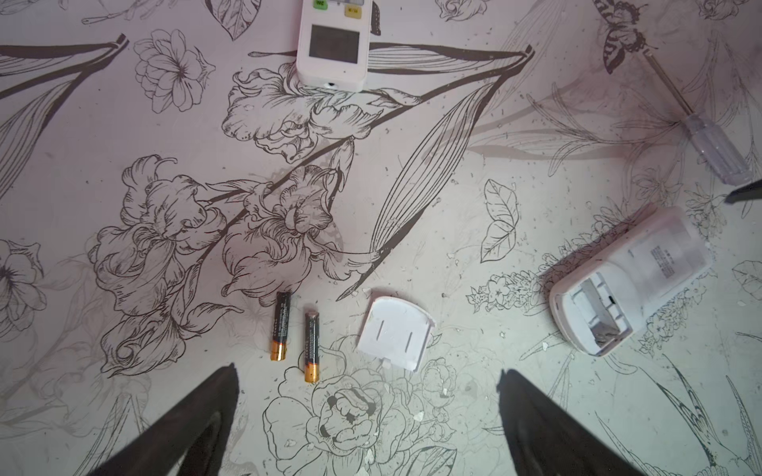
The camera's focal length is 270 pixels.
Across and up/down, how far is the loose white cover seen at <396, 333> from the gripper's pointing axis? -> The gripper should go 2.4 centimetres to the right and 6.4 centimetres down.
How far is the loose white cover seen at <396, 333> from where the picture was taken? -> 19.9 centimetres.
